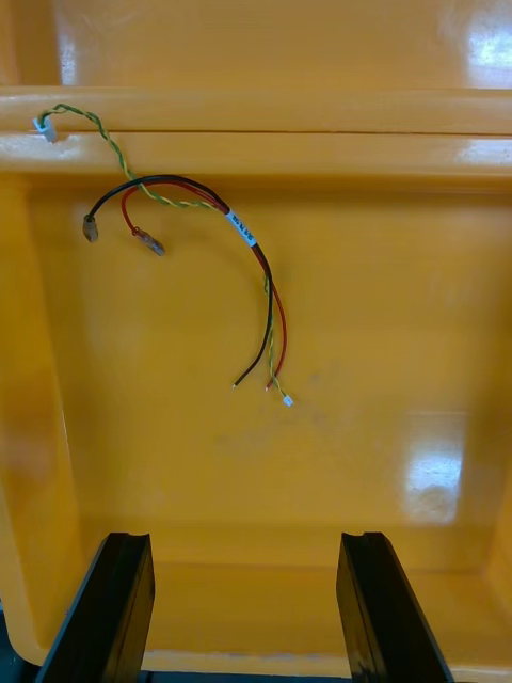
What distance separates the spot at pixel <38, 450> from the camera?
Maybe 25.1 cm.

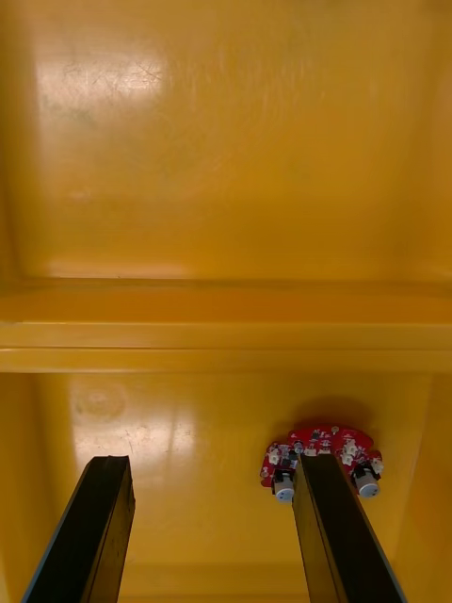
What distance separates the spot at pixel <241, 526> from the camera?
Maybe 31.7 cm.

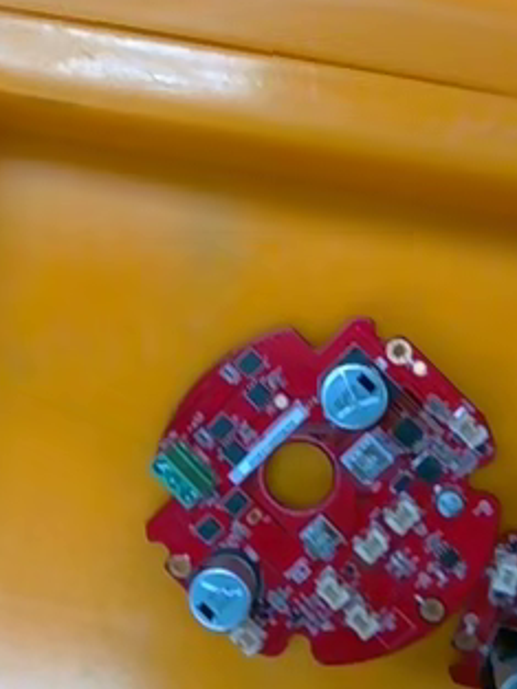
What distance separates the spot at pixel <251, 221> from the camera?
Maybe 23.1 cm.

